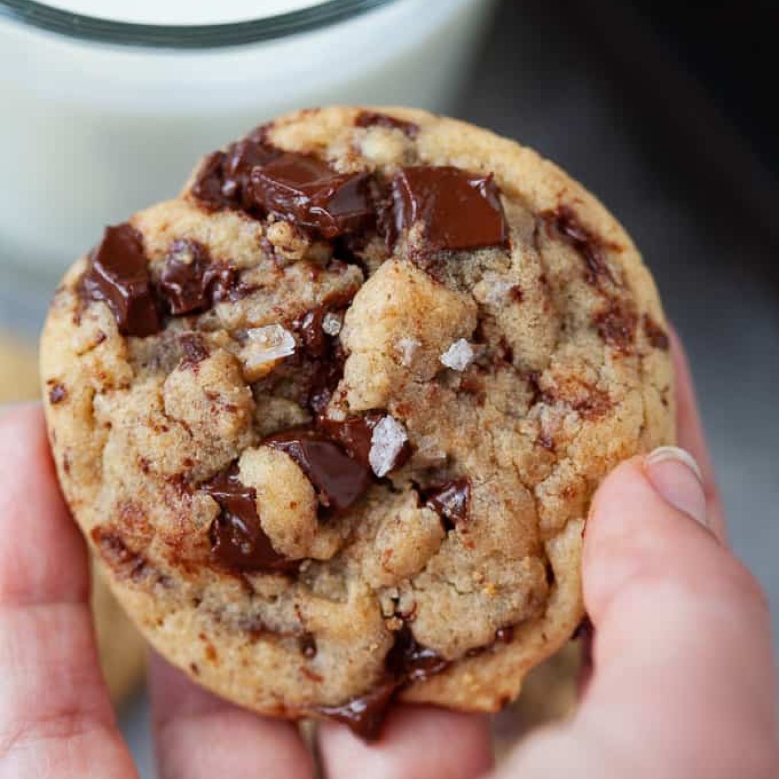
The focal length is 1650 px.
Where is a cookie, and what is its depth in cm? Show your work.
Location: (355, 411)
Edge pixels: (158, 645), (555, 168)
Apparent size = sqrt((555 - 158)^2 + (645 - 168)^2) = 621 px
Physical size: about 7.3 cm
Distance from the camera = focal length * physical size / apparent size = 1650 * 7.3 / 621 = 19.4 cm
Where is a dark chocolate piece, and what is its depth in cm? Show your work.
Location: (383, 694)
Edge pixels: (347, 725), (427, 647)
Apparent size = sqrt((427 - 347)^2 + (725 - 647)^2) = 112 px
Physical size: about 1.3 cm
Distance from the camera = focal length * physical size / apparent size = 1650 * 1.3 / 112 = 19.2 cm
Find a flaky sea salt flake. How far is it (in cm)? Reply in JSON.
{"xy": [386, 446], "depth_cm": 18.7}
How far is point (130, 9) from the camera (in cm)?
22.1
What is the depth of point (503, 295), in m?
0.19
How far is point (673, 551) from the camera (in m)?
0.17
